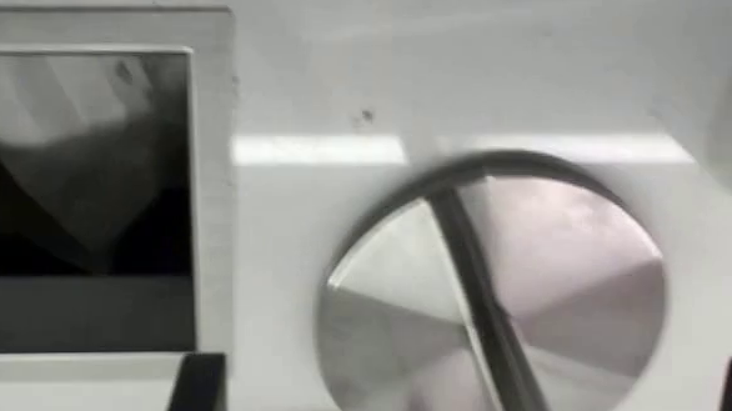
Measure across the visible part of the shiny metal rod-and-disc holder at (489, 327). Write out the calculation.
Physical span ≈ 16.1 cm
Edges: (318, 343), (625, 393)
Span in the image = √((625 - 318)² + (393 - 343)²) = 311 px
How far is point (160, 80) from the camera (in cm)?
45.8
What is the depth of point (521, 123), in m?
0.401
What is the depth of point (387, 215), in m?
0.412
